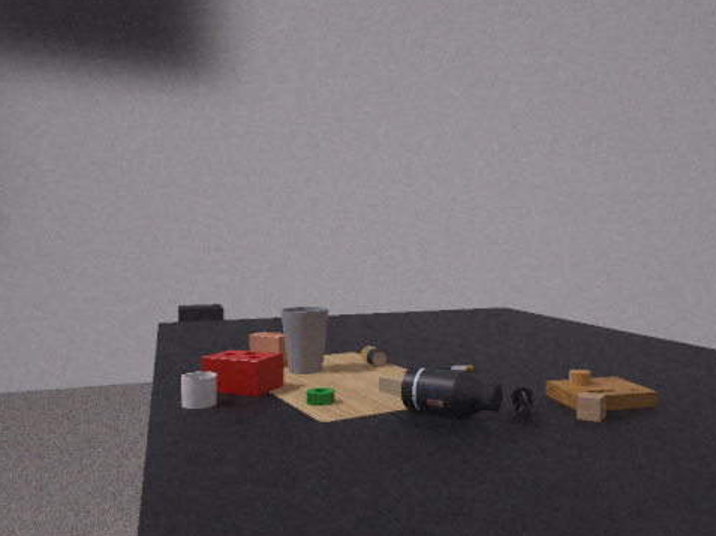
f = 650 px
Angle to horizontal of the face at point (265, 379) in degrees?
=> 90°
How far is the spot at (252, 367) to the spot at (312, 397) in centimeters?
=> 10.1 cm
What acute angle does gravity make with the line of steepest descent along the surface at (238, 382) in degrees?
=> 0°
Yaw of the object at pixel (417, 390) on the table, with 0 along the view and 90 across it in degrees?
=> 57°
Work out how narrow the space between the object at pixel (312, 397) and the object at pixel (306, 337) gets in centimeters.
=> 15.4 cm
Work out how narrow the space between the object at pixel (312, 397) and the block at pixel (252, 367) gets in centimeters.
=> 7.3 cm
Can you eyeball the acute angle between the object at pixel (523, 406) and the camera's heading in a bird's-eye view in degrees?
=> 13°
